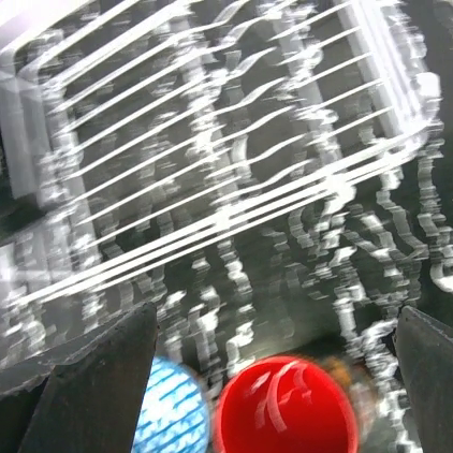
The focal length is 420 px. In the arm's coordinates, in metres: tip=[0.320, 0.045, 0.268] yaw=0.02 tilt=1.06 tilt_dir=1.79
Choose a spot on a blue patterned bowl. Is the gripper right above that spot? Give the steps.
Blue patterned bowl: pixel (173, 426)
Spot straight below the gripper: (371, 322)
Error right in the image: about -0.176 m
Error up in the image: about -0.093 m
Image right, in the arm's axes = (cos(yaw), sin(yaw)) = (cos(0.02), sin(0.02)) = (1.000, 0.020)
Image up, in the arm's axes = (-sin(yaw), cos(yaw)) = (-0.020, 1.000)
Move = error right * image right + error up * image up = -0.176 * (1.000, 0.020) + (-0.093) * (-0.020, 1.000) = (-0.174, -0.097) m
Goal = tip + move = (0.320, 0.045) + (-0.174, -0.097) = (0.146, -0.052) m
Distance to move = sqrt((-0.174)^2 + (-0.097)^2) = 0.199 m
Lined up (within 0.02 m)? 0.199 >= 0.02, so no
